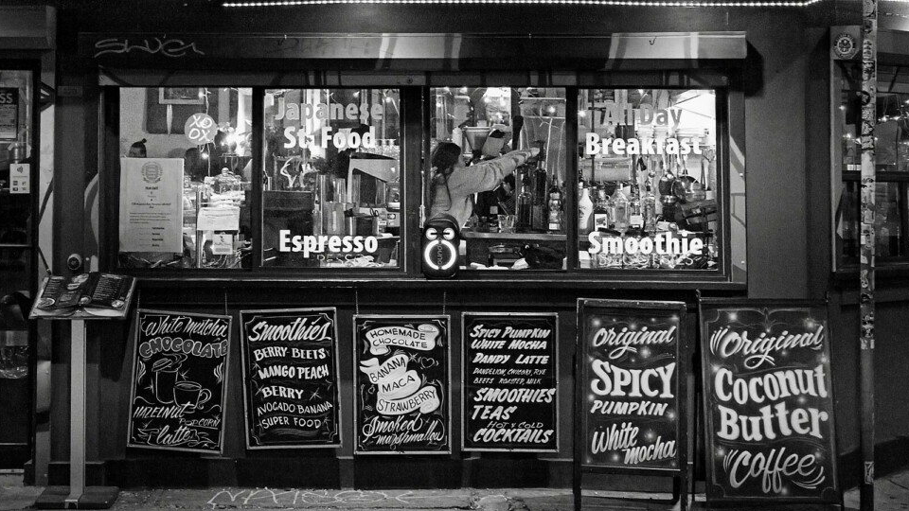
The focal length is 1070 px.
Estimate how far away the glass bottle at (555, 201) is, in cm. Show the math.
Opposite edges: (555, 178), (555, 231)
Physical span ≈ 35.3 cm
Span in the image = 231 - 178 = 53 px
Depth = focal length × physical span / span in the image = 1070 × 35.3 / 53 = 712.7 cm
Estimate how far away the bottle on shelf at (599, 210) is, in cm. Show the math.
Opposite edges: (601, 185), (601, 229)
Physical span ≈ 28.8 cm
Span in the image = 229 - 185 = 44 px
Depth = focal length × physical span / span in the image = 1070 × 28.8 / 44 = 700.4 cm
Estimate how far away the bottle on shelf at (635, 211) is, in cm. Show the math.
Opposite edges: (634, 187), (636, 230)
Physical span ≈ 28.9 cm
Span in the image = √((636 - 634)² + (230 - 187)²) = 43 px
Depth = focal length × physical span / span in the image = 1070 × 28.9 / 43 = 719.1 cm
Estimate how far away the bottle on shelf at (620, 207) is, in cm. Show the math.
Opposite edges: (621, 183), (619, 230)
Physical span ≈ 31.3 cm
Span in the image = √((621 - 619)² + (230 - 183)²) = 47 px
Depth = focal length × physical span / span in the image = 1070 × 31.3 / 47 = 712.6 cm
